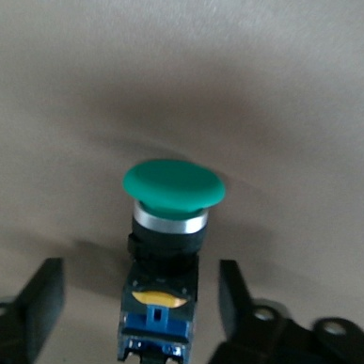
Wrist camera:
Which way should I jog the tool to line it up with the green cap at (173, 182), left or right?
Should be right.

